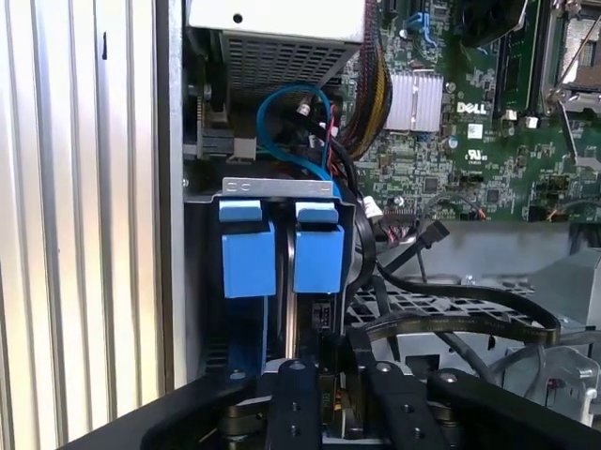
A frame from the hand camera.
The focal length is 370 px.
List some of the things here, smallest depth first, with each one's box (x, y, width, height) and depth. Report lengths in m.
silver heatsink: [188, 0, 177, 100], 0.138 m
black flat cable: [338, 183, 39, 130], 0.193 m
black flat cable: [281, 110, 80, 88], 0.210 m
black flat cable: [372, 276, 124, 107], 0.233 m
silver heatsink: [385, 71, 58, 61], 0.281 m
black cable connector: [385, 220, 65, 54], 0.281 m
green motherboard: [357, 0, 244, 221], 0.305 m

